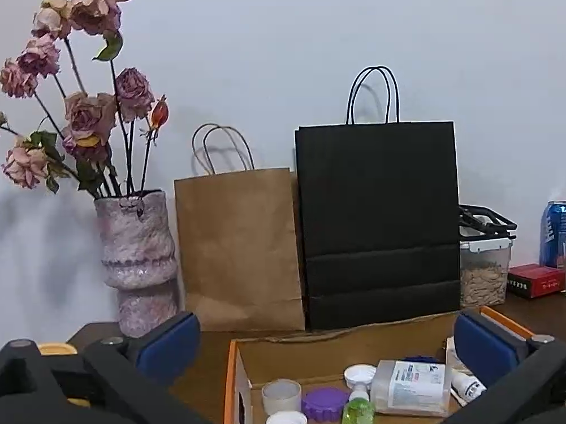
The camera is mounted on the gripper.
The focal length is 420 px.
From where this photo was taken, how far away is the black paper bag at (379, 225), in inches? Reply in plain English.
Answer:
The z-distance from the camera to the black paper bag at (379, 225) is 25.9 in.
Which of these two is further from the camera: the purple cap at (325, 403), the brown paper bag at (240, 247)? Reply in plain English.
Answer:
In terms of distance to the camera, between the purple cap at (325, 403) and the brown paper bag at (240, 247) the larger belongs to the brown paper bag.
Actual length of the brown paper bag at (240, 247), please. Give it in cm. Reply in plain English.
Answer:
A ruler laid along the brown paper bag at (240, 247) would read about 35.2 cm.
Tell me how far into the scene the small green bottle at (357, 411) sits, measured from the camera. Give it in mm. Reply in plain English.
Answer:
Along the camera's viewing axis, the small green bottle at (357, 411) is 383 mm out.
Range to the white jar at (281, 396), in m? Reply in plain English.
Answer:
From the viewpoint of this photo, the white jar at (281, 396) is 0.429 m away.
